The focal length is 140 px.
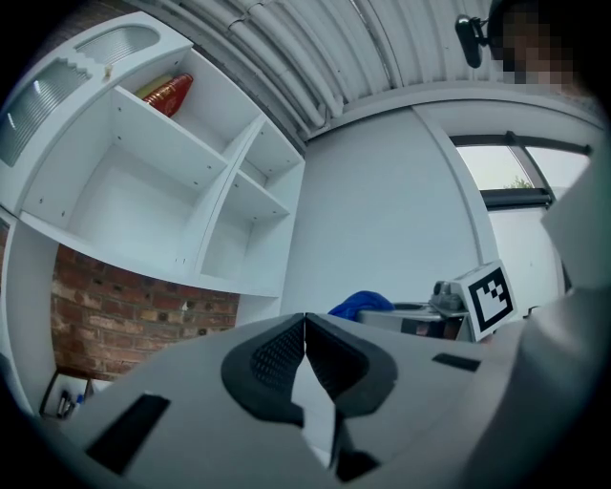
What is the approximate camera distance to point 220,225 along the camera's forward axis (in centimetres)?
54.9

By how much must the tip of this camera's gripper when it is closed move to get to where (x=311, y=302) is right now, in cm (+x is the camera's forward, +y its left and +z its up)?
(66.3, -2.5, -27.7)

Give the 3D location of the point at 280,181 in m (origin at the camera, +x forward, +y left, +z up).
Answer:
(0.701, 0.131, 0.317)

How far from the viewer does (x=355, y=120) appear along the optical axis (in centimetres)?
112.1

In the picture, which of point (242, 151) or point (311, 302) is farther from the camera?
point (311, 302)

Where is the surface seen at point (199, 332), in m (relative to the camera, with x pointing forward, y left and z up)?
(0.470, 0.451, -0.379)

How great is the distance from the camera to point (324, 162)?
43.99 inches

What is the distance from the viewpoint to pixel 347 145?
105.4 cm

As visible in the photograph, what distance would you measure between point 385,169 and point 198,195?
3.366 feet

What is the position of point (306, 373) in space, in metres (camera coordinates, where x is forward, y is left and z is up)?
(0.562, -0.006, -0.639)

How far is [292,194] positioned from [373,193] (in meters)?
0.508

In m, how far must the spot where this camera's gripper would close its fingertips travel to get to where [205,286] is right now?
0.296

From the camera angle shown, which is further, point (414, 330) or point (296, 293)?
point (296, 293)

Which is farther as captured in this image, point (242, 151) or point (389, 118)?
point (389, 118)

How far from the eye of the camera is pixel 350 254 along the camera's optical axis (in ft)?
2.469

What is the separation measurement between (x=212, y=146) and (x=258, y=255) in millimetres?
528

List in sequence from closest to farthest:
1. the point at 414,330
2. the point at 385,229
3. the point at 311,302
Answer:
the point at 414,330 < the point at 385,229 < the point at 311,302

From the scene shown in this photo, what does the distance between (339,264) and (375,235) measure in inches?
9.71

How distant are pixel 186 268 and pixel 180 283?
3.8 cm

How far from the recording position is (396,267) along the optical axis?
61.0cm

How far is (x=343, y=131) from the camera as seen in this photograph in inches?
45.41

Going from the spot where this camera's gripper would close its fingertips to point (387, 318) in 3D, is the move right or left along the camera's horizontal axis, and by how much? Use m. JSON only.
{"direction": "right", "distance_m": 0.085}

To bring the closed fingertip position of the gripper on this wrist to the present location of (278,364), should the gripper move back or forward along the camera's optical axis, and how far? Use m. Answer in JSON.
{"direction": "back", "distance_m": 0.039}

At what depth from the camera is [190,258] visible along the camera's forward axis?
0.884ft

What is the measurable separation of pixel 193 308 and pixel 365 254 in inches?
32.54

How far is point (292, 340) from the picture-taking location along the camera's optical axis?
8.7cm

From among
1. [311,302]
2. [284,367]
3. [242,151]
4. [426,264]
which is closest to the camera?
[284,367]
